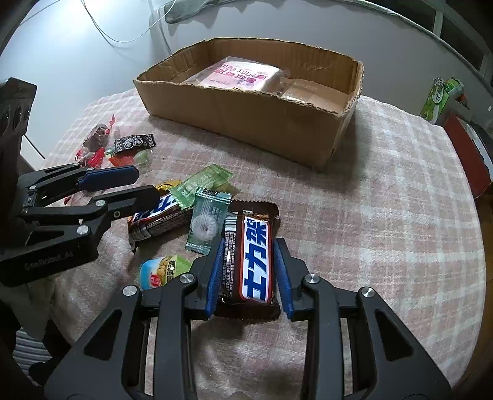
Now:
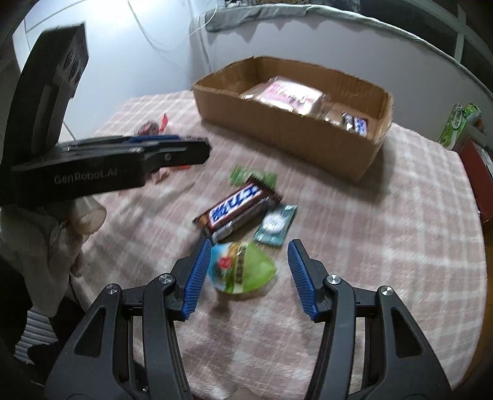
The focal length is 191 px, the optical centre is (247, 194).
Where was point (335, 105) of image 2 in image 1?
[297, 81]
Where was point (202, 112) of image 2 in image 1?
[148, 106]
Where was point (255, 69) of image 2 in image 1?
[208, 53]
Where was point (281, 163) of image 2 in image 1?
[228, 154]
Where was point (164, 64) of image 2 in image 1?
[124, 61]
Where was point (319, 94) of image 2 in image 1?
[276, 70]
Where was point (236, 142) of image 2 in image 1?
[180, 136]
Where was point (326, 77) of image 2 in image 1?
[284, 51]
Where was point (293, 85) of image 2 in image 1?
[245, 64]
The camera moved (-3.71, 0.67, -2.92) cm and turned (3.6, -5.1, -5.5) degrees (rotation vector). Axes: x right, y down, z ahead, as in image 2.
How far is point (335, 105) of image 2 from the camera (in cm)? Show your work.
Same point in image 1: (297, 81)
Lens distortion: too large to triangulate
Depth ≈ 26.4 cm
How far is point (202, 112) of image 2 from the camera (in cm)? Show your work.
Same point in image 1: (148, 106)
Lens distortion: too large to triangulate
Depth ≈ 26.4 cm
